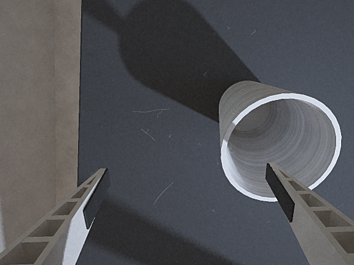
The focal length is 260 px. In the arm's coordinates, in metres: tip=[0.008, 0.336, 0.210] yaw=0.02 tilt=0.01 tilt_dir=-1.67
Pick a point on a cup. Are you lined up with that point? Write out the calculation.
Cup: pixel (275, 137)
Going straight down, the gripper lands at: (185, 110)
Gap right in the image ≈ 0.077 m
Gap up in the image ≈ -0.017 m
Image right, in the arm's axes = (cos(yaw), sin(yaw)) = (cos(0.02), sin(0.02)) = (1.000, 0.020)
Image up, in the arm's axes = (-sin(yaw), cos(yaw)) = (-0.020, 1.000)
Move = gap right · image right + gap up · image up = 0.077 · (1.000, 0.020) + (-0.017) · (-0.020, 1.000) = (0.077, -0.015) m
Target = tip + move = (0.008, 0.336) + (0.077, -0.015) = (0.085, 0.321) m
Distance to move = √(0.077² + (-0.015)²) = 0.078 m
Lined up (within 0.02 m)? 0.078 ≥ 0.02, so no
